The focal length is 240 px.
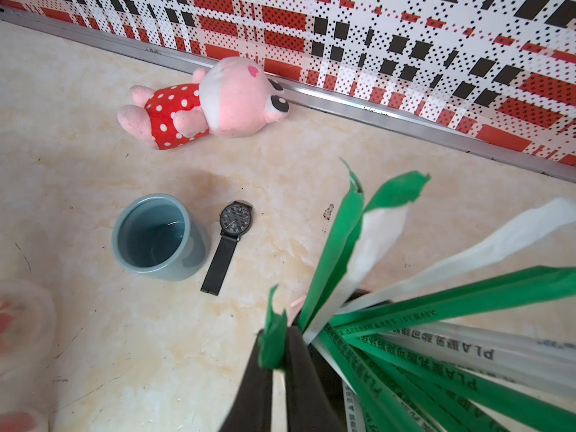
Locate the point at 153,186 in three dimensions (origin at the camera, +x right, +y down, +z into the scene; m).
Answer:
(-0.187, -0.038, 0.326)

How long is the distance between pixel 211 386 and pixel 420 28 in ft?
1.514

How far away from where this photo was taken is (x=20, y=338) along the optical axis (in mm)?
260

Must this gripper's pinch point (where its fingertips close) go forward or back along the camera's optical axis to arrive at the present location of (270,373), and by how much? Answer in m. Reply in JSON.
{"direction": "back", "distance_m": 0.019}

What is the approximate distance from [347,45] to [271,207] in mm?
251

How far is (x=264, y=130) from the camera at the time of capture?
0.361 m

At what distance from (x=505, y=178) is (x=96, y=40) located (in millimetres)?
714

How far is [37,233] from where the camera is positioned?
299mm

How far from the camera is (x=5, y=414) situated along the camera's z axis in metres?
0.211

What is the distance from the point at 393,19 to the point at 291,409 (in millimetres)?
394

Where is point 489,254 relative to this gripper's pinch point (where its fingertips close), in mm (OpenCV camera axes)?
(101, -32, 25)

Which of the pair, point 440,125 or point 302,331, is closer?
point 302,331

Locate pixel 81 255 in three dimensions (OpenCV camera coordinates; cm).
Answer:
(-26.0, 4.6, 29.3)

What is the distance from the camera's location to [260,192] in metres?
0.328

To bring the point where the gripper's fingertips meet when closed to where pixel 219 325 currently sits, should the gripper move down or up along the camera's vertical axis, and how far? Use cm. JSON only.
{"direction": "down", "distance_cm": 6.7}

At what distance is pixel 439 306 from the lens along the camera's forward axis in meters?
0.138

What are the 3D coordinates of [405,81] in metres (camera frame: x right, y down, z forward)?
(0.179, -0.192, 0.376)

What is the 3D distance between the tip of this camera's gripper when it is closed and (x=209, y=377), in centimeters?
20.9

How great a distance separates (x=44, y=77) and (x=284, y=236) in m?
0.484

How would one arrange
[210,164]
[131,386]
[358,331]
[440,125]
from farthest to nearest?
[440,125]
[210,164]
[131,386]
[358,331]

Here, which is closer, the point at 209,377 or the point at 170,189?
the point at 209,377

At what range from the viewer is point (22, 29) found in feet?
1.389

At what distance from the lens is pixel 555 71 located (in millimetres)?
298

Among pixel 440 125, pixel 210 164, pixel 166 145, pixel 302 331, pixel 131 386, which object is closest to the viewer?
pixel 302 331

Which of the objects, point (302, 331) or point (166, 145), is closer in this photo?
point (302, 331)

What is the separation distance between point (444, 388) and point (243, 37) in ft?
1.571

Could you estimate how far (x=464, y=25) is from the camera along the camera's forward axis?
0.291 meters
